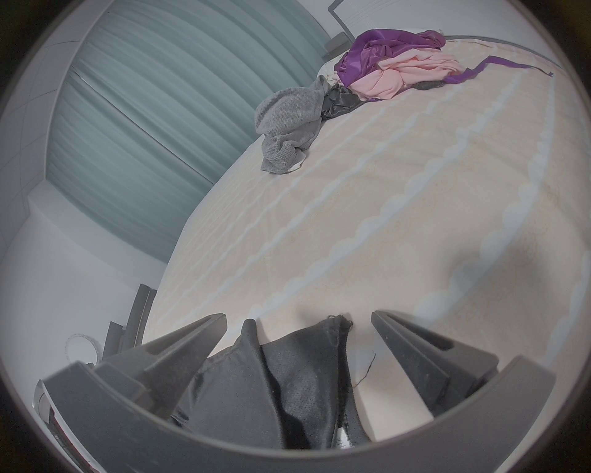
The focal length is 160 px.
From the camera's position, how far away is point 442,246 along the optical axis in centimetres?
8.1

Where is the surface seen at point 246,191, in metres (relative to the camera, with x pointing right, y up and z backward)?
(-0.127, 0.118, -0.402)

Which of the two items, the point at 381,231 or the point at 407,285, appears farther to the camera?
the point at 381,231

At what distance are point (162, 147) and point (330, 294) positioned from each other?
1801 mm

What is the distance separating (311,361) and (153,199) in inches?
82.21

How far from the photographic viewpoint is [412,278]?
0.286 ft

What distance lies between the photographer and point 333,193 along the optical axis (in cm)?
17.7

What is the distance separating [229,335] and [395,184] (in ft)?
0.80

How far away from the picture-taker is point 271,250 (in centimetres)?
20.0

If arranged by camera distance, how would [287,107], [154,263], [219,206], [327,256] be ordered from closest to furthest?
[327,256], [287,107], [219,206], [154,263]

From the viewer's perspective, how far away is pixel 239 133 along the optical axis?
1.20m

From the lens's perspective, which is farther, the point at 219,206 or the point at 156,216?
the point at 156,216

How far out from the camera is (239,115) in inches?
43.38

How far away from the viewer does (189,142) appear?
113.9cm

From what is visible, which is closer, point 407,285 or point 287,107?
point 407,285

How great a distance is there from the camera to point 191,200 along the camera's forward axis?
4.972ft

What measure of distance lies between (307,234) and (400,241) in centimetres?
9.2

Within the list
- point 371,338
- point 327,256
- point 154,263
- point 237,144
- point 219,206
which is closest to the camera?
point 371,338

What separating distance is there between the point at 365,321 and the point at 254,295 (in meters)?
0.13

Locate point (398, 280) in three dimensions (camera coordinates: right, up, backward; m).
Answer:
(0.068, -0.029, -0.092)

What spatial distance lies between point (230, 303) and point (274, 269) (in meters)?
0.09

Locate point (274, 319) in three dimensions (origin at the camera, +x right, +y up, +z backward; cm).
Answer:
(-2.0, -7.8, -14.1)

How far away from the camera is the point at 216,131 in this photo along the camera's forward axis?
1.14 meters
